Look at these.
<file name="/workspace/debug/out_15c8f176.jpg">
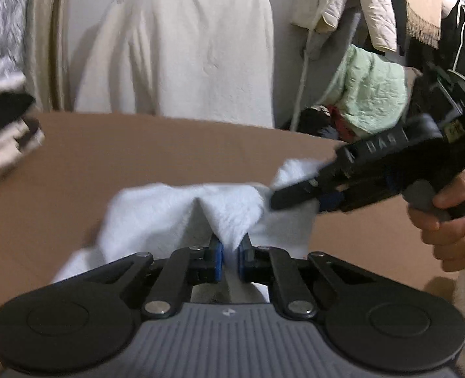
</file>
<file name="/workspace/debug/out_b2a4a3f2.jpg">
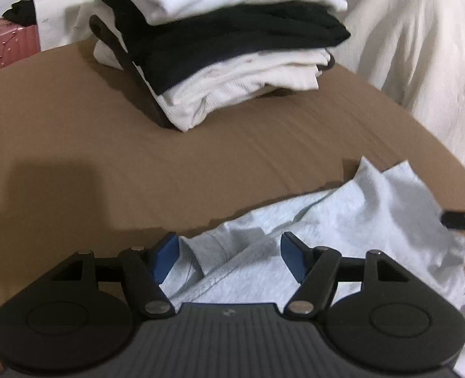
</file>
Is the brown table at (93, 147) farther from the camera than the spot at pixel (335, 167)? no
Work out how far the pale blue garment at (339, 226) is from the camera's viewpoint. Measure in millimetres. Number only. 218
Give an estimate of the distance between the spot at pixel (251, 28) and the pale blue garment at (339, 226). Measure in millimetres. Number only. 233
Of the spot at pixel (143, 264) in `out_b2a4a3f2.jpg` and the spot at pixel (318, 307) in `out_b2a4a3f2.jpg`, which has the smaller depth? spot at pixel (318, 307) in `out_b2a4a3f2.jpg`
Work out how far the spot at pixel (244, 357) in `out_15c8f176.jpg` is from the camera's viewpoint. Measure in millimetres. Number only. 46
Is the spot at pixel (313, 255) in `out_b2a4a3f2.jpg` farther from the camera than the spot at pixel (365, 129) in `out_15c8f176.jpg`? no
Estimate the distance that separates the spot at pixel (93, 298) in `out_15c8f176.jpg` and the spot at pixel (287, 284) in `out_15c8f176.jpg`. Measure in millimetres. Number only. 62
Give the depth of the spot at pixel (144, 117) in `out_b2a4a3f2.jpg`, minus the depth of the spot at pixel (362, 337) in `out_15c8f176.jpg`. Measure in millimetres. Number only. 220
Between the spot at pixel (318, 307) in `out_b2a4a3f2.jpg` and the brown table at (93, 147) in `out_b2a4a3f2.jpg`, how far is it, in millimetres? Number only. 239
